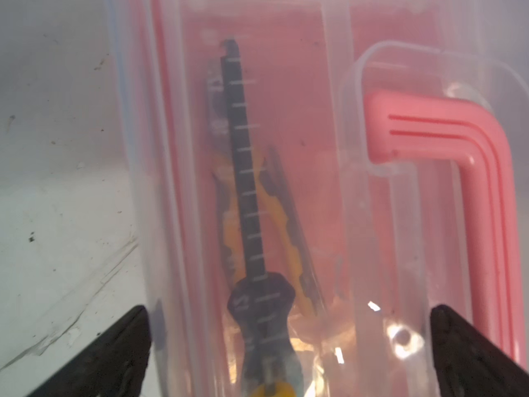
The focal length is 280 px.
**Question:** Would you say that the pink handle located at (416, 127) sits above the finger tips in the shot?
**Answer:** Yes.

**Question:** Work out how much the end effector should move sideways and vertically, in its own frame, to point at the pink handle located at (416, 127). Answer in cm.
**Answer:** You'd move 4.0 centimetres right and 5.7 centimetres up.

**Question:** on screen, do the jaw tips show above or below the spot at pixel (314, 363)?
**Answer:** The jaw tips appear above the spot at pixel (314, 363) in the 2D image.

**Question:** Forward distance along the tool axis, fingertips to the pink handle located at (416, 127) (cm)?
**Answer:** About 2.4 centimetres along the axis.

